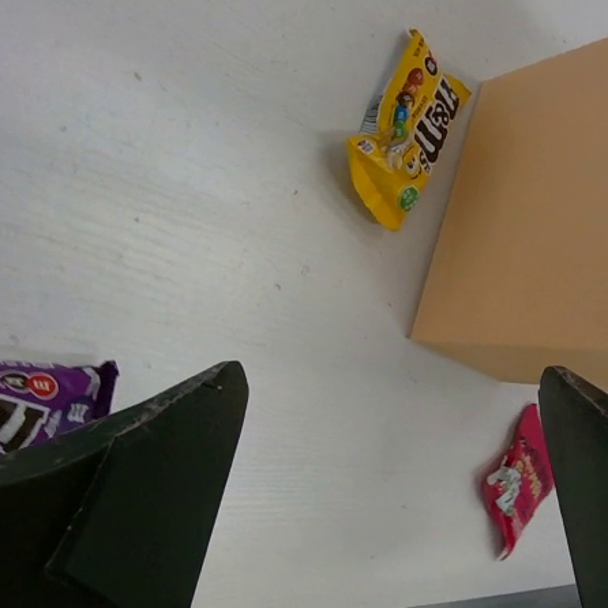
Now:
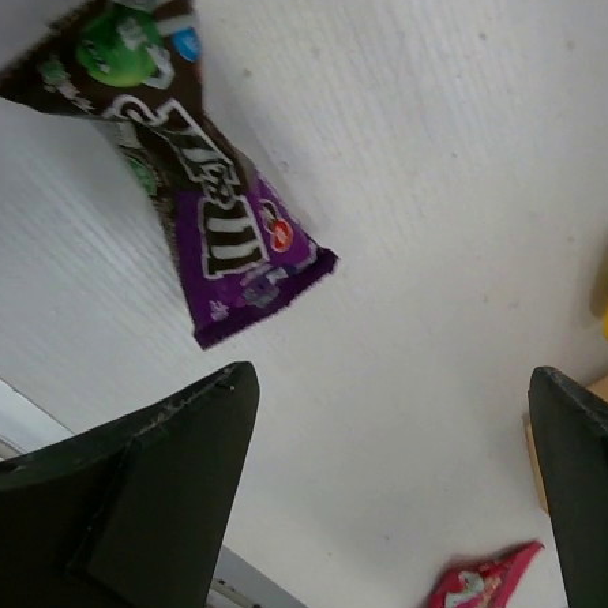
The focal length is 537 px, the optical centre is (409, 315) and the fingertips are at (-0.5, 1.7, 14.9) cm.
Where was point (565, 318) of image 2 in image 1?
[356, 243]
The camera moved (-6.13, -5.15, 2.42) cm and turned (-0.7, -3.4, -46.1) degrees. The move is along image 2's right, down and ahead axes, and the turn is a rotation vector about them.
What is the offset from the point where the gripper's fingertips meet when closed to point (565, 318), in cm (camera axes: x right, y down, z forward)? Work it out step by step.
Same point in image 1: (356, 243)
Lens distortion: small
Without the rotation = (356, 243) rotated by (0.7, 3.4, 46.1) degrees = (455, 233)
Disparity in x = 455 - 565 = -110 px
Pixels from centre = 455 - 409 = 46 px
Depth = (focal length · move right - pixels from centre · move ahead) / disparity = (537 · (-6.13) - 46 · 2.42) / (-110) = (-3291.81 - 111.32) / (-110) = -3403.13 / (-110) = 30.9 cm
Right of the camera = (x - centre x) · depth / focal length = (565 - 409) · 30.9 / 537 = 9.0 cm
Down from the camera = (y - centre y) · depth / focal length = (318 - 315) · 30.9 / 537 = 0.2 cm
From the fingertips = (right, down, depth) - fingertips = (9.0, 0.2, 30.9) - (-0.5, 1.7, 14.9) = (9.5, -1.5, 16.0) cm
Between the fingers? no
